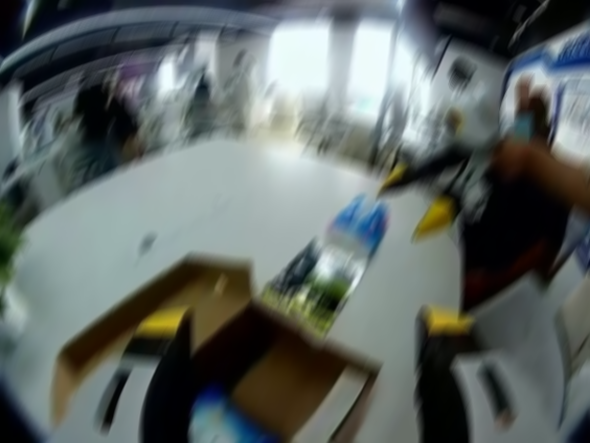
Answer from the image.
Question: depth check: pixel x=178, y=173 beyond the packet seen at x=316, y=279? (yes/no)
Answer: yes

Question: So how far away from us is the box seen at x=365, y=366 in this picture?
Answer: It's 170mm away.

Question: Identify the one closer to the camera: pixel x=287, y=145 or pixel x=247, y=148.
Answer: Pixel x=247, y=148 is in front.

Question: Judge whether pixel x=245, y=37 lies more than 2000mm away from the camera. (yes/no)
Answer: yes

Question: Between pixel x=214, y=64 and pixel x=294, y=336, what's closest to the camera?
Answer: Going with pixel x=294, y=336.

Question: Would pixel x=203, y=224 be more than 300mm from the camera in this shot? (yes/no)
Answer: yes

